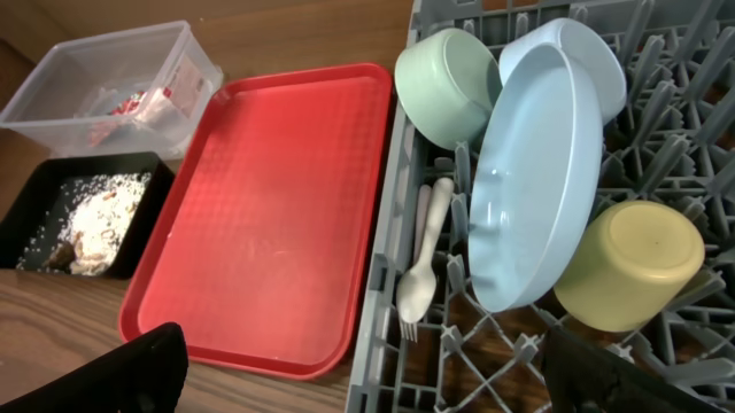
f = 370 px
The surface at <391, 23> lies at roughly 57.2 cm from the camera.
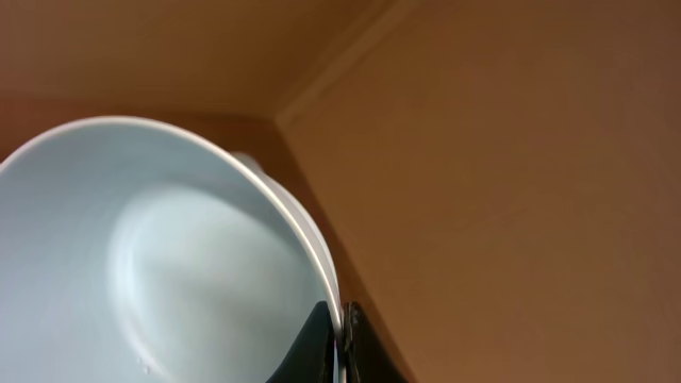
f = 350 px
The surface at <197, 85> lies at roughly 47.5 cm from the camera.
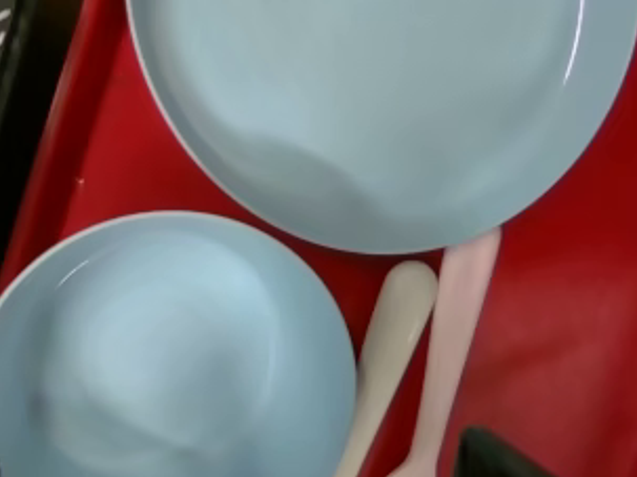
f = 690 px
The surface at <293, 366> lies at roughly 25.0 cm from the camera.
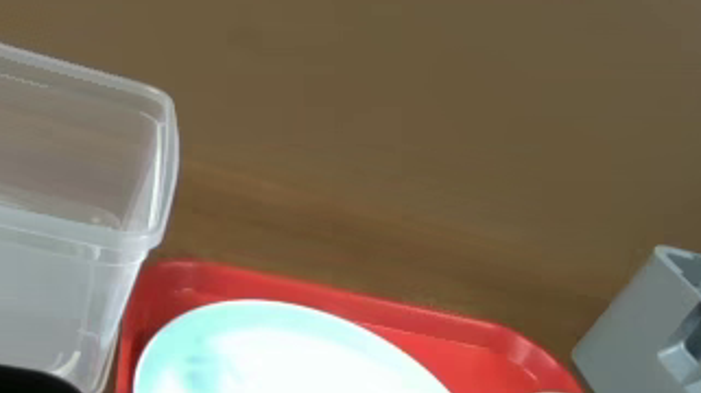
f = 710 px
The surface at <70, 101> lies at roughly 40.8 cm from the camera.
